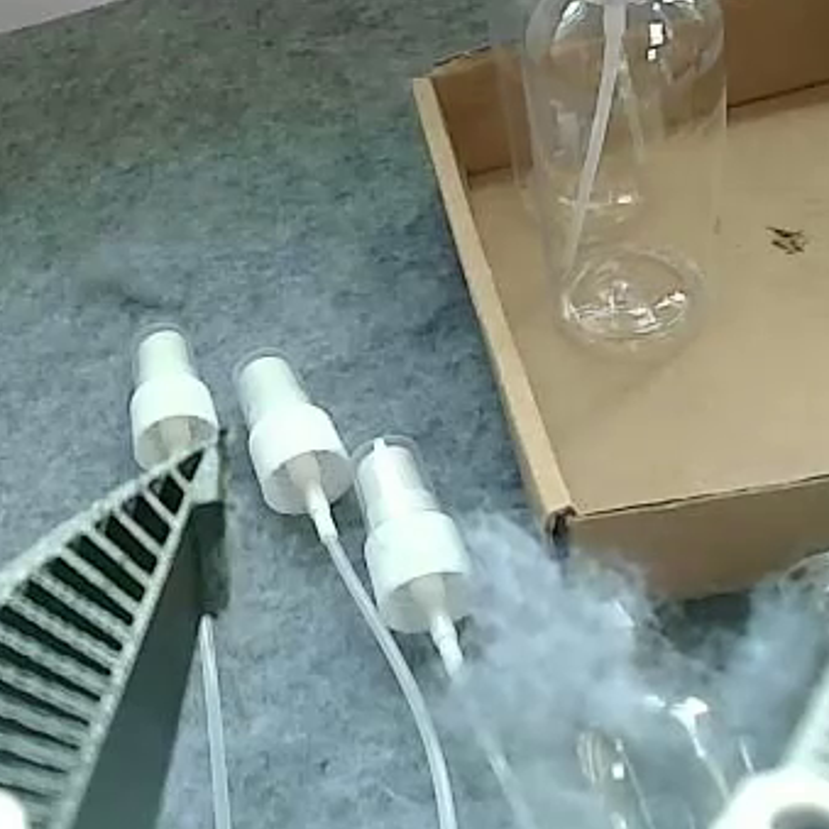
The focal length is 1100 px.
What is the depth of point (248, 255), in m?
0.34
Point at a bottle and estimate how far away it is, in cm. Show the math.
Pixel: (624, 72)
Edge pixels: (528, 44), (723, 36)
Apparent size = √((723 - 528)² + (44 - 36)²) = 195 px
True size ≈ 3.8 cm
Distance from the camera = focal length × true size / apparent size = 1100 × 3.8 / 195 = 21.4 cm
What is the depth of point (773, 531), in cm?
20.7
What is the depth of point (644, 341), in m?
0.27
